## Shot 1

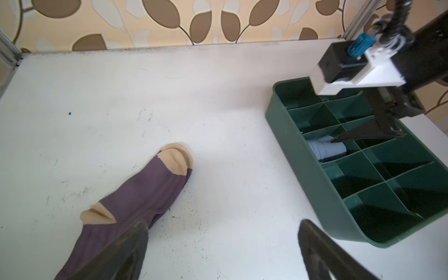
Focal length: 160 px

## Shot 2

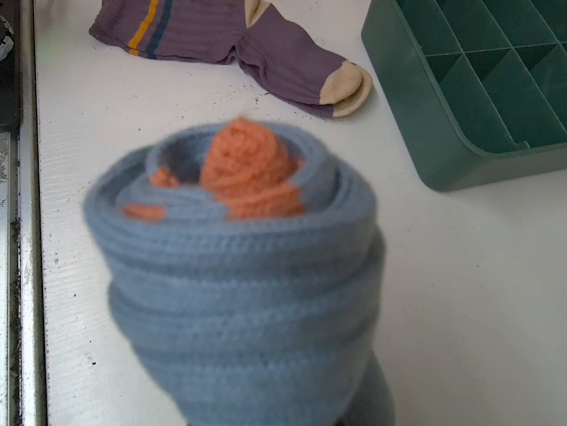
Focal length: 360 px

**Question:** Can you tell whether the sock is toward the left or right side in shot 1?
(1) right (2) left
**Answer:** 2

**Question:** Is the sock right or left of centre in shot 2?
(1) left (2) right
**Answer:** 1

